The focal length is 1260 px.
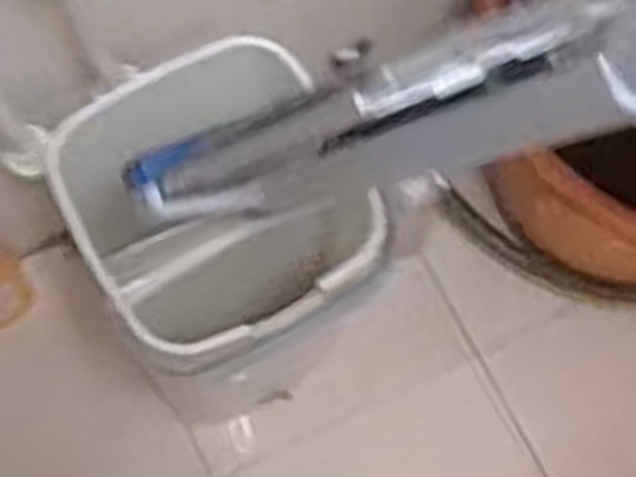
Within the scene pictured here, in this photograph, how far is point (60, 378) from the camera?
1.261 meters

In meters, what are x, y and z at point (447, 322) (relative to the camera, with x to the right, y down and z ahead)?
(0.134, 0.087, 1.308)

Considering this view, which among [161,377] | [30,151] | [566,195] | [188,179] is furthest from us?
[161,377]

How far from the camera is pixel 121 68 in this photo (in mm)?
1013

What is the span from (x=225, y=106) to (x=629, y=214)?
0.347 metres

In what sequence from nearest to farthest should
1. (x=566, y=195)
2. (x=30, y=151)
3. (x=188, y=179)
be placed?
(x=188, y=179), (x=30, y=151), (x=566, y=195)

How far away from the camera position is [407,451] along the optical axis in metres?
1.288

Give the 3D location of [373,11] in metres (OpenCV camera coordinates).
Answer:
(0.048, -0.196, 1.091)

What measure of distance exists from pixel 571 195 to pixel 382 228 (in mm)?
204

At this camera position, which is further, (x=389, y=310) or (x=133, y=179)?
(x=389, y=310)

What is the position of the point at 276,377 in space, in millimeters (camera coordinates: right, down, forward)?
(-42, 141, 1282)

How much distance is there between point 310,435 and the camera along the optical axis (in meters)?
1.285

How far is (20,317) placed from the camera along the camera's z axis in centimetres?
125.1

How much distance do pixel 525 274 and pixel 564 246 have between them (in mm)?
123

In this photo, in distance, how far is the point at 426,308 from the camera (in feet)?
4.287

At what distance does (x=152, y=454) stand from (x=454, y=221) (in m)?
0.391

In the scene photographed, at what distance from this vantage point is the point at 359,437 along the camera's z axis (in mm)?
1288

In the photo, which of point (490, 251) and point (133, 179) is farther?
point (490, 251)

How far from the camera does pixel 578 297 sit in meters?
1.328

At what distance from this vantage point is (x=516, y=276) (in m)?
1.327

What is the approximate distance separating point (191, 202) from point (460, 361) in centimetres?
56.6

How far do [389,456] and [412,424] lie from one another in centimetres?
4.0

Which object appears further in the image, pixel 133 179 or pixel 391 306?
pixel 391 306
